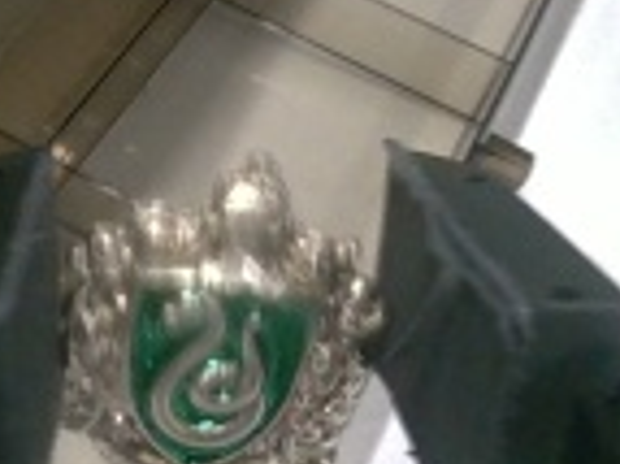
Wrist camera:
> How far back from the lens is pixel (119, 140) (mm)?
191
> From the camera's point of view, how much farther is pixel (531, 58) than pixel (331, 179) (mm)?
34
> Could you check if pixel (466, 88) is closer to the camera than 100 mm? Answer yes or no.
No
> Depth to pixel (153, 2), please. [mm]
205
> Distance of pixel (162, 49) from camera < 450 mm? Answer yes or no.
Yes
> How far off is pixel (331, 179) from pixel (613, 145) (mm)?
65
